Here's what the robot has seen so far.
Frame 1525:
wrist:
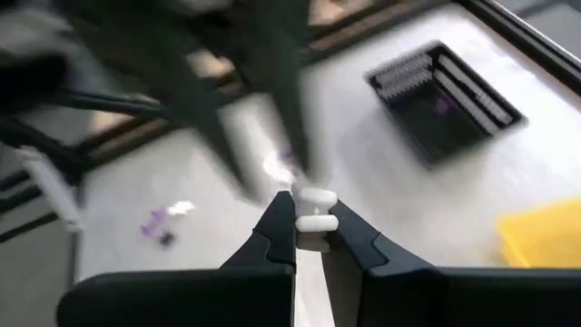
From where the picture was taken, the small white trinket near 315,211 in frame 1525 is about 3.8 inches away.
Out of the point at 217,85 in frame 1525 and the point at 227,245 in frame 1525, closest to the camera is the point at 227,245 in frame 1525.
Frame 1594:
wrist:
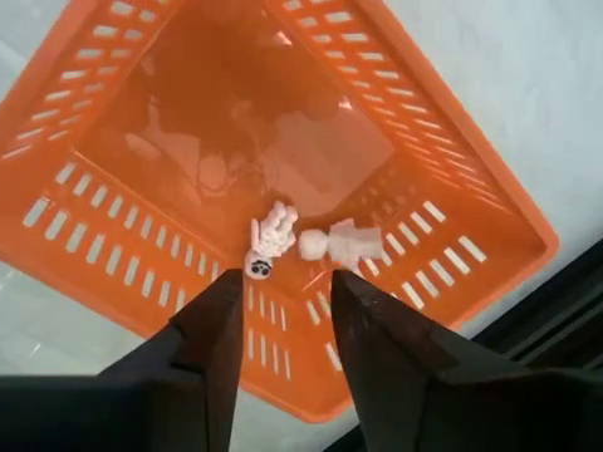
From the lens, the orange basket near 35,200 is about 4.8 inches away.
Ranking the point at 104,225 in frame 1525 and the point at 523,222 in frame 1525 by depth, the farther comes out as the point at 104,225 in frame 1525.
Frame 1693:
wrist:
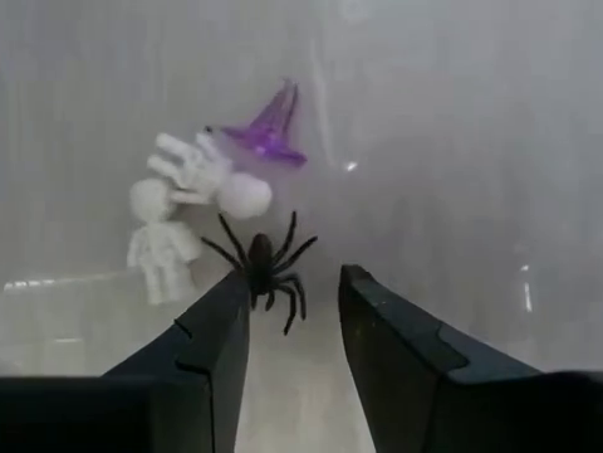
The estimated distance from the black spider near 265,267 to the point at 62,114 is 3.2 inches.
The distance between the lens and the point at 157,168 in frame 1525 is 19.6 inches.
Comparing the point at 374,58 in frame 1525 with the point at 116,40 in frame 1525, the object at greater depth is the point at 374,58 in frame 1525.
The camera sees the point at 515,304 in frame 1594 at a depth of 9.5 inches.
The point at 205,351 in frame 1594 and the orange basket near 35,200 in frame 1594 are 3.7 inches apart.
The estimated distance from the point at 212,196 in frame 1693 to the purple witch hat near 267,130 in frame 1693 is 0.9 inches.
